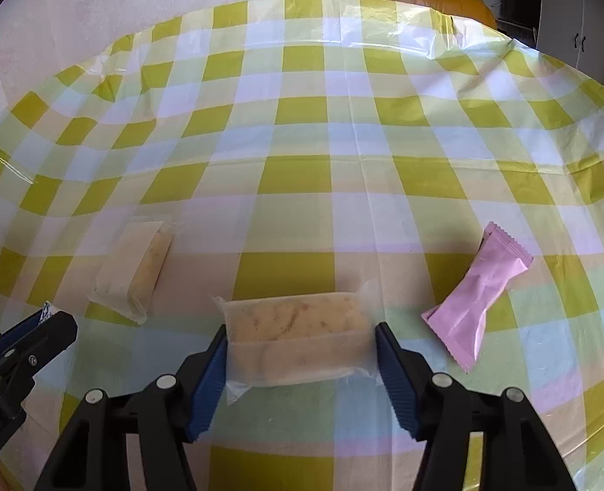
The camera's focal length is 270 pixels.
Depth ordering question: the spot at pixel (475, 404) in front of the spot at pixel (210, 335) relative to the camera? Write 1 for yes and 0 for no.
1
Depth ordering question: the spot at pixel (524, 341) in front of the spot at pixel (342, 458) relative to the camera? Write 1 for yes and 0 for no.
0
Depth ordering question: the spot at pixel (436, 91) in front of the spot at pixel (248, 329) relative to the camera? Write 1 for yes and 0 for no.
0
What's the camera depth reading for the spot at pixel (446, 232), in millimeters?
roughly 163 millimeters
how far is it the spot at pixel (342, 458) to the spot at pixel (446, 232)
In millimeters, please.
roughly 150 millimeters
